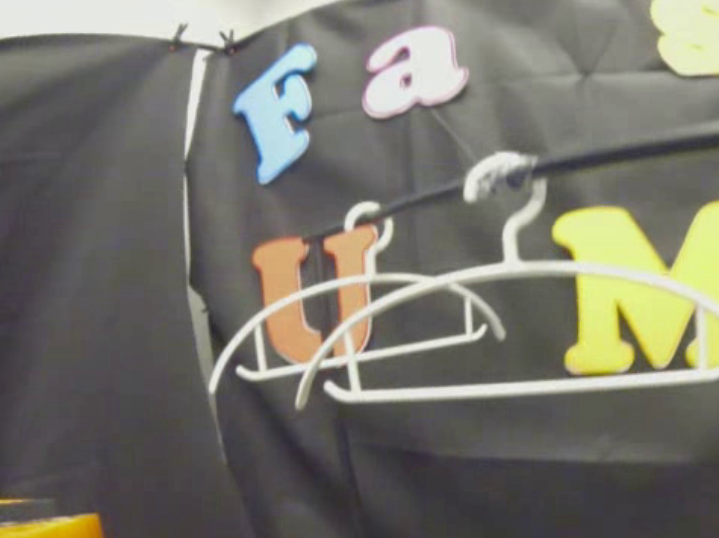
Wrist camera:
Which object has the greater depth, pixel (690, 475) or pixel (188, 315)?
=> Comparing how far pixel (690, 475) and pixel (188, 315) are from the camera, the farther is pixel (188, 315).
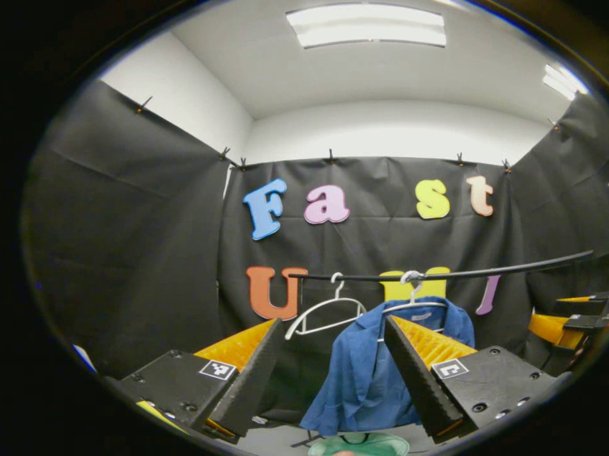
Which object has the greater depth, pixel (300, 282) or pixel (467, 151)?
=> Comparing how far pixel (300, 282) and pixel (467, 151) are from the camera, the farther is pixel (467, 151).
